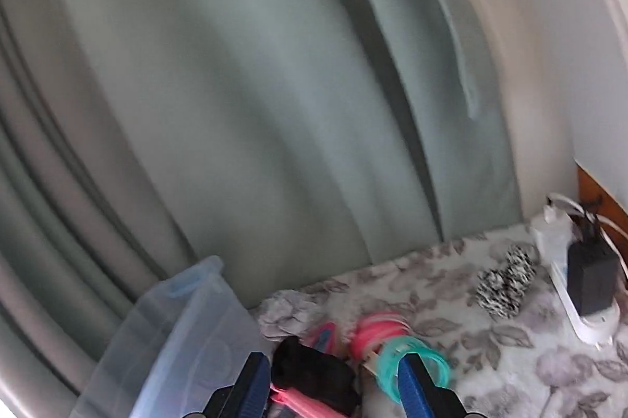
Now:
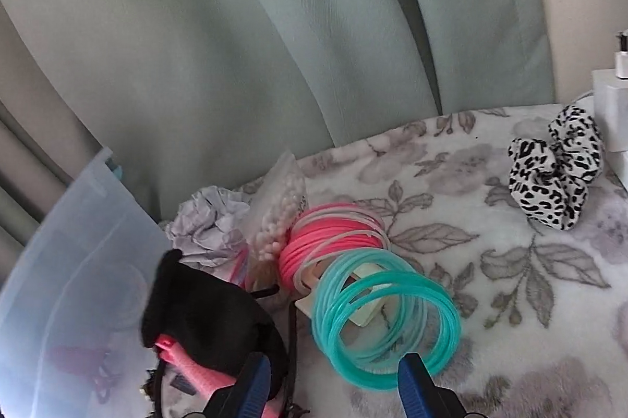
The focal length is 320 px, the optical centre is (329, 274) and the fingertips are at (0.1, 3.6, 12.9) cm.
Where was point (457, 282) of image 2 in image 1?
[449, 351]
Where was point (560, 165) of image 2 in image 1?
[507, 283]
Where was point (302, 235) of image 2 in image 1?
[367, 329]
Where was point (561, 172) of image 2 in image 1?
[508, 286]
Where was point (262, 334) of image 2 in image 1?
[351, 380]
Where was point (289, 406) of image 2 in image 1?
out of view
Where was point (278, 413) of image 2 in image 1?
out of view
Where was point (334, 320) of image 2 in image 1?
[389, 374]
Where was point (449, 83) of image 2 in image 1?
[447, 220]
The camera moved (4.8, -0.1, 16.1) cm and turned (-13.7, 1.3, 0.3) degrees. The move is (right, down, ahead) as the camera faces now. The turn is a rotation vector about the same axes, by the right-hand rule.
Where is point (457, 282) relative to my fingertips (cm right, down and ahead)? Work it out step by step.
Same point in image 1: (449, 351)
Lens distortion: too large to triangulate
Depth ≈ 17.7 cm
Right of the camera ≈ 7.5 cm
Down from the camera ≈ 0.4 cm
Offset = (right, down, depth) - fingertips = (7.5, 0.4, 17.7) - (0.1, 3.6, 12.9) = (7.4, -3.2, 4.8) cm
Is that point where the fingertips would close? no
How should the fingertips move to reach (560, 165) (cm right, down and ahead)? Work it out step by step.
Same point in image 1: (507, 283)
Lens distortion: too large to triangulate
Depth ≈ 14.8 cm
Right of the camera ≈ 14.0 cm
Down from the camera ≈ -6.6 cm
Offset = (right, down, depth) - fingertips = (14.0, -6.6, 14.8) - (0.1, 3.6, 12.9) = (13.9, -10.2, 1.9) cm
Is that point where the fingertips would close? no
